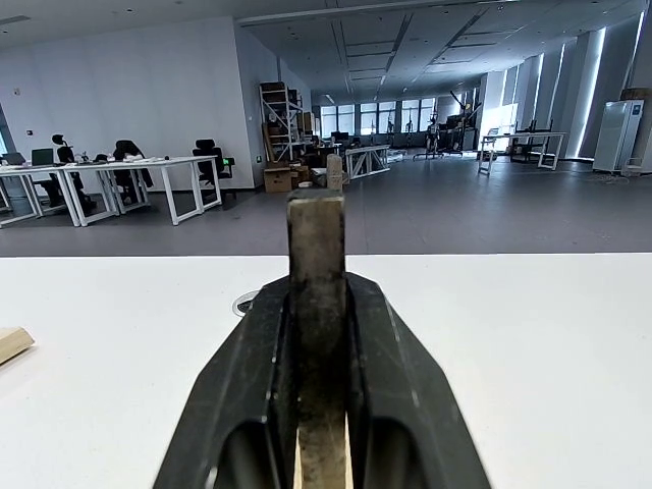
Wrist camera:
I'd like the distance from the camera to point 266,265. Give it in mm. 335 mm
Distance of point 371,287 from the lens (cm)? 8.0 cm
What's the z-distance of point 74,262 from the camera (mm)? 371 mm
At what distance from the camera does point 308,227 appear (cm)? 6.6 cm
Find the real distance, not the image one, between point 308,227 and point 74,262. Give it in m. 0.424 m
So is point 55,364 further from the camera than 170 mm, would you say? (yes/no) yes
